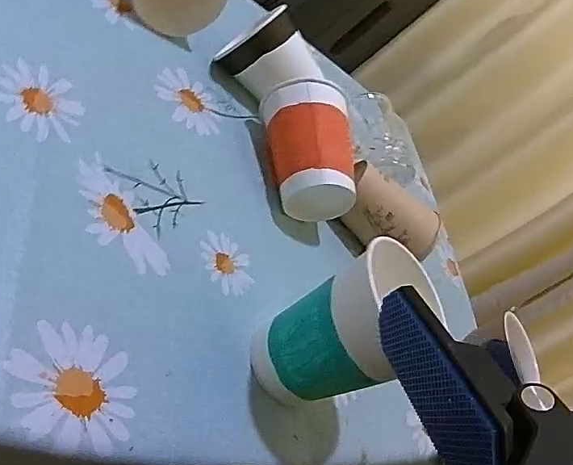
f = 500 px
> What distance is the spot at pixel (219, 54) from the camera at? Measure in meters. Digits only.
0.396
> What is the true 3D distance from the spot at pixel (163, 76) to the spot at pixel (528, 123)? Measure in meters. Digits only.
1.046
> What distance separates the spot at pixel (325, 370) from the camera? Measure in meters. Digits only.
0.245
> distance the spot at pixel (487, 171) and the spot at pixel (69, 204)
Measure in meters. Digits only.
1.128
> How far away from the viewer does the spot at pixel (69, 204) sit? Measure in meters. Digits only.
0.226
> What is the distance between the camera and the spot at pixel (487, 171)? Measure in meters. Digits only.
1.168
